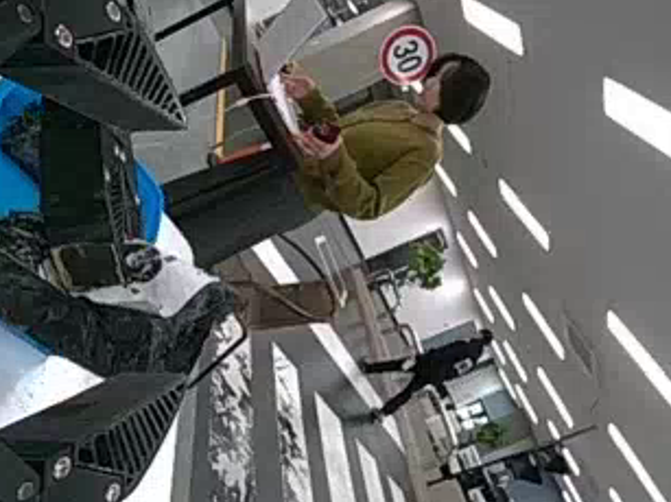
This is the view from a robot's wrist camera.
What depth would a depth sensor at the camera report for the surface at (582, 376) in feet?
About 19.3 feet.
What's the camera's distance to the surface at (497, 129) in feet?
About 18.0 feet.
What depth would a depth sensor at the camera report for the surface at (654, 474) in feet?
About 16.7 feet.
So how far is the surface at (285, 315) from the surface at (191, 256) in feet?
About 3.8 feet.
